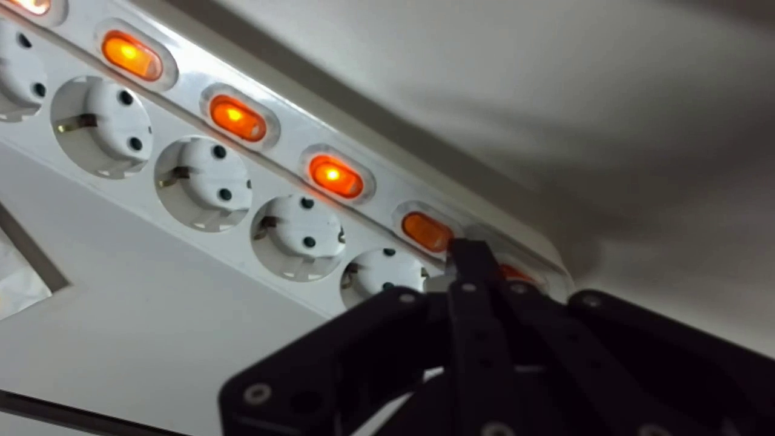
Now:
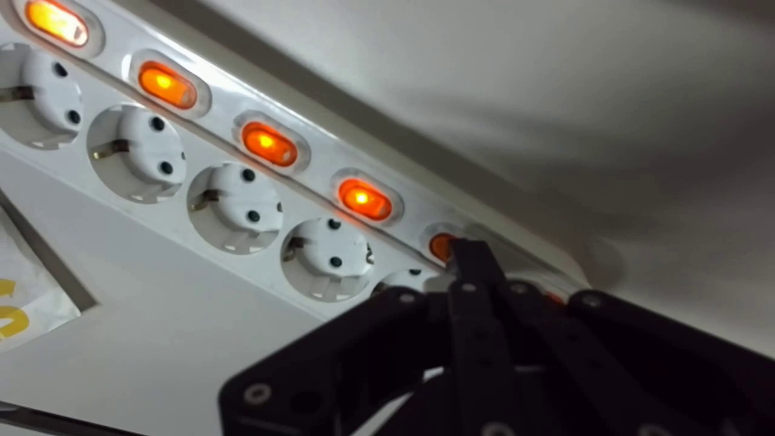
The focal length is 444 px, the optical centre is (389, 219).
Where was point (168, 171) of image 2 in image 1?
[137, 147]
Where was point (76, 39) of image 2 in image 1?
[38, 6]
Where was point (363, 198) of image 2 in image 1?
[334, 175]
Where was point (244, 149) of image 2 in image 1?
[212, 123]
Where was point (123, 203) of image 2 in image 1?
[89, 178]
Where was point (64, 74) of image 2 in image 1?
[29, 45]
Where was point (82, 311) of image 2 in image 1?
[53, 291]
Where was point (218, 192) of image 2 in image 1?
[189, 169]
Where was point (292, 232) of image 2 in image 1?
[264, 211]
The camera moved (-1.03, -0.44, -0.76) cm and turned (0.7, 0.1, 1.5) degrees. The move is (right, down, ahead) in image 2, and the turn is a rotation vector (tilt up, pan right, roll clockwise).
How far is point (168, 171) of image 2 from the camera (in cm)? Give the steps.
Same point in image 1: (137, 147)
Lens distortion: small
Without the rotation = (137, 147) rotated by (-0.7, -0.1, -1.5) degrees = (135, 159)
Parallax in x = 135 - 168 = -33 px
Pixels from centre = 135 - 389 = -254 px
Depth = (focal length * move right - pixels from centre * move ahead) / parallax = (444 * (-1.03) - (-254) * (-0.76)) / (-33) = (-457.32 - 193.04) / (-33) = -650.36 / (-33) = 19.7 cm
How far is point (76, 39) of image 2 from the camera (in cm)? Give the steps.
Same point in image 1: (38, 6)
Lens distortion: small
Without the rotation = (38, 6) rotated by (-0.7, -0.1, -1.5) degrees = (33, 22)
Parallax in x = 33 - 76 = -43 px
Pixels from centre = 33 - 389 = -356 px
Depth = (focal length * move right - pixels from centre * move ahead) / parallax = (444 * (-1.03) - (-356) * (-0.76)) / (-43) = (-457.32 - 270.56) / (-43) = -727.88 / (-43) = 16.9 cm
